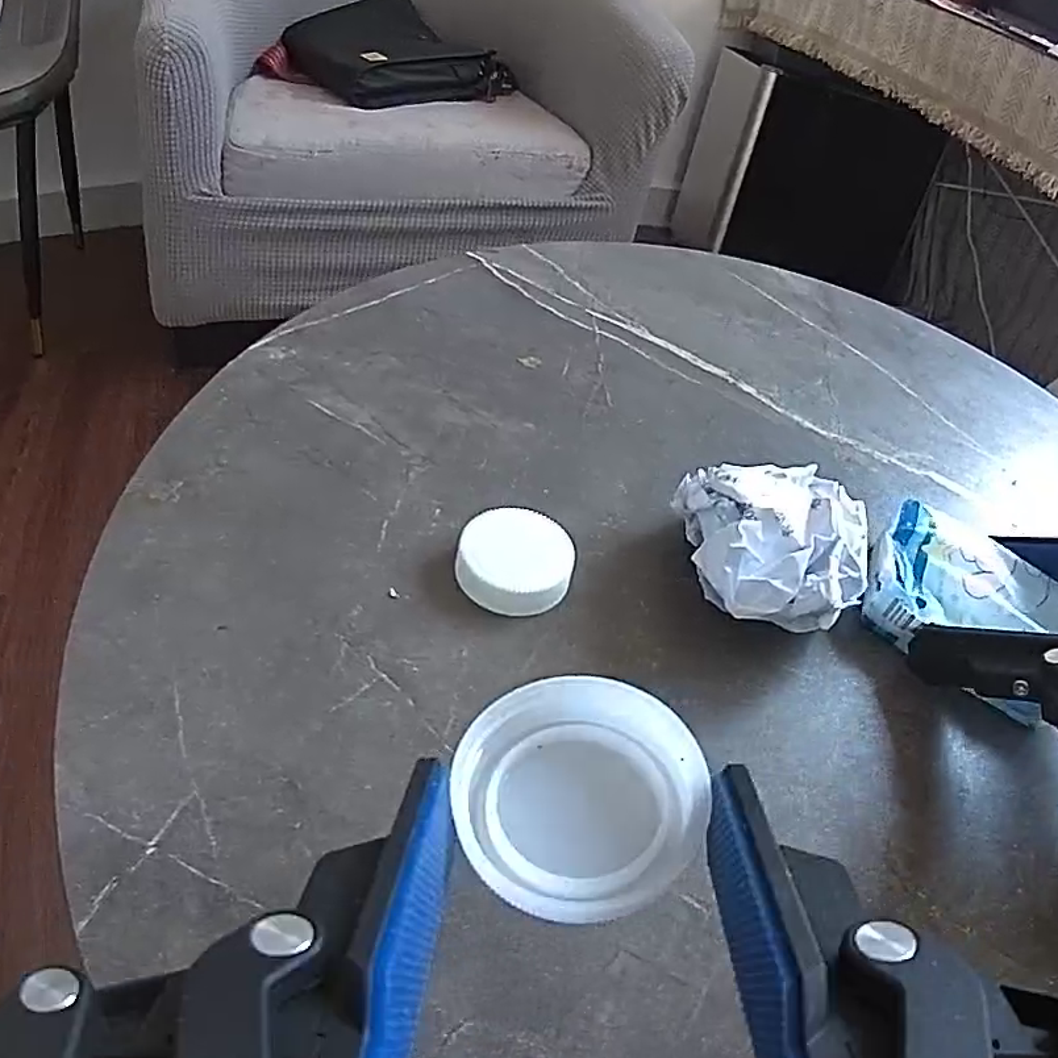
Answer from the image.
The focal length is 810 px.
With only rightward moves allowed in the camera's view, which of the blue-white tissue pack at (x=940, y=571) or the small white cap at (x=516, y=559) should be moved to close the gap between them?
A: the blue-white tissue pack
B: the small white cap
B: the small white cap
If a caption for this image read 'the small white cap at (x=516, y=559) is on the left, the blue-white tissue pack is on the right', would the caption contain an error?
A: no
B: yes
A: no
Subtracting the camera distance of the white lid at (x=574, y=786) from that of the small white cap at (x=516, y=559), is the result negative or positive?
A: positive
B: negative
A: positive
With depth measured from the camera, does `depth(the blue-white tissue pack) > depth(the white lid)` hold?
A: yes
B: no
A: yes
